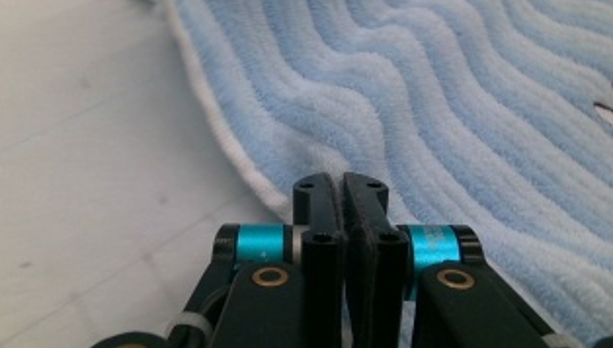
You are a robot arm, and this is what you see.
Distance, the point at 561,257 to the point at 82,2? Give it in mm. about 188 mm
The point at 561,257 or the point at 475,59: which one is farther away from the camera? the point at 475,59
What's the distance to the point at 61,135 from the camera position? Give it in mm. about 133 mm
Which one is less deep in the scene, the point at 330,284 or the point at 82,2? the point at 330,284
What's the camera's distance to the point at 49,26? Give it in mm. about 161 mm
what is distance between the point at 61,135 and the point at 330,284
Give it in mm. about 106 mm
